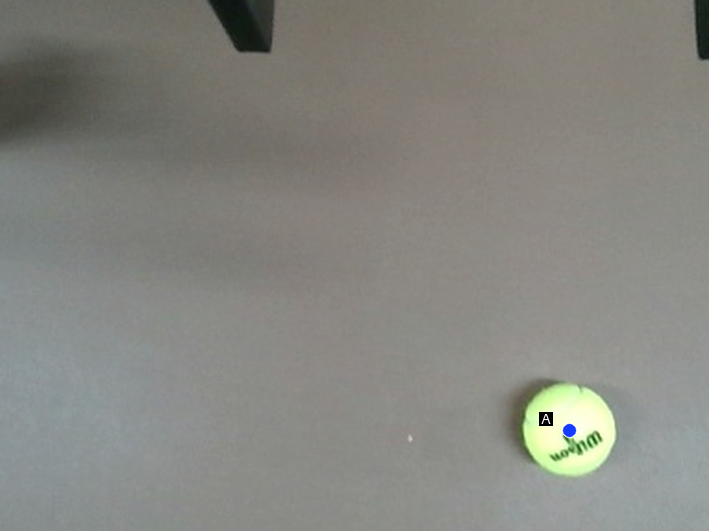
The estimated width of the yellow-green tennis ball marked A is 6.9 cm.
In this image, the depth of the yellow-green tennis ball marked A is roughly 51.7 cm.
